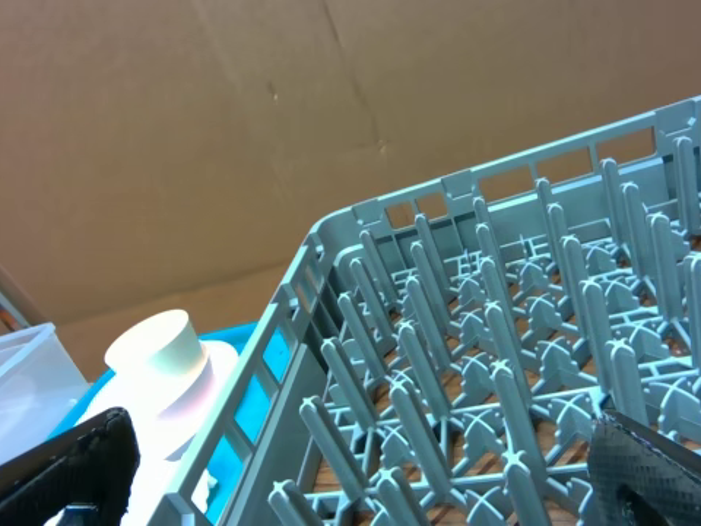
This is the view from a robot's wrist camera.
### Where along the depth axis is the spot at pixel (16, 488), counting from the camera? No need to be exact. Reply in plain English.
I'd say 6 cm.

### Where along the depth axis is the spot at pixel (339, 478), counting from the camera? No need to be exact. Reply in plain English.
I'd say 27 cm.

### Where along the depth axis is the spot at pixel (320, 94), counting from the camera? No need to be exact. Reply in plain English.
I'd say 57 cm.

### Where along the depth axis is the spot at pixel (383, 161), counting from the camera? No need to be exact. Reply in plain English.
I'd say 60 cm.

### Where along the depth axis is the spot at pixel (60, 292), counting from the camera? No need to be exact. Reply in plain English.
I'd say 91 cm.

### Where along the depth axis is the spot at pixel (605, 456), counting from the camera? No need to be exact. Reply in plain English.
I'd say 9 cm.

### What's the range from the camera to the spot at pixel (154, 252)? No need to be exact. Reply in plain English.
Somewhere near 78 cm.

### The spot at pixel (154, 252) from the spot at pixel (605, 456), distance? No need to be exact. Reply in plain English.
~79 cm

